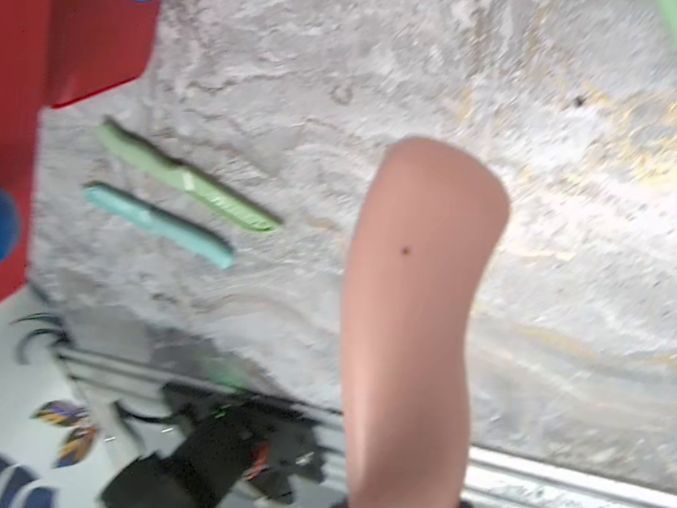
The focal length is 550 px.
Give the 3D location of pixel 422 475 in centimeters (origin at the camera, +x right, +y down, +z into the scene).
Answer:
(1.3, 3.1, 8.2)

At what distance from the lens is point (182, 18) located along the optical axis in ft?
1.139

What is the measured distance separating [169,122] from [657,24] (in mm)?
315

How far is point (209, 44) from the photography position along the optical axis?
13.57 inches

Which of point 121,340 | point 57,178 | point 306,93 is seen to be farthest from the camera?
point 121,340

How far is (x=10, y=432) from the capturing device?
69.6cm

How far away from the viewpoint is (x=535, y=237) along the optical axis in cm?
28.5

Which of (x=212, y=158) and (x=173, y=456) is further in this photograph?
(x=173, y=456)

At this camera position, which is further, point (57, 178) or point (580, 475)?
point (57, 178)

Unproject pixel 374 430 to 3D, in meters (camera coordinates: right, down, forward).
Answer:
(0.006, 0.024, 0.083)

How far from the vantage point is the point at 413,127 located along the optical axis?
0.293 m

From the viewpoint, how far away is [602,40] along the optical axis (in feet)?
0.727

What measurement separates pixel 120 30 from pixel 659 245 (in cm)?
31.9

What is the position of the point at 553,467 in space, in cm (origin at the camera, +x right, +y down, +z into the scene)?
(14.4, 13.1, 35.3)

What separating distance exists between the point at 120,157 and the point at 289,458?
275mm

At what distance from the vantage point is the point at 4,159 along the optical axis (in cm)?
21.8

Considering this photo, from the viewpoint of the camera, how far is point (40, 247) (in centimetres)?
58.9

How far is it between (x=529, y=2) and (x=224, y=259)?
0.289 metres

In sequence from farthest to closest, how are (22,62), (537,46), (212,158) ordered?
(212,158)
(537,46)
(22,62)

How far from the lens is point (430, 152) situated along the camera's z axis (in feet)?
0.288

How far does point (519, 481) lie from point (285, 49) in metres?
0.309

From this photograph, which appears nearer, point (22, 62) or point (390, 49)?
point (22, 62)

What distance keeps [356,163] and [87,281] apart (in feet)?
1.182
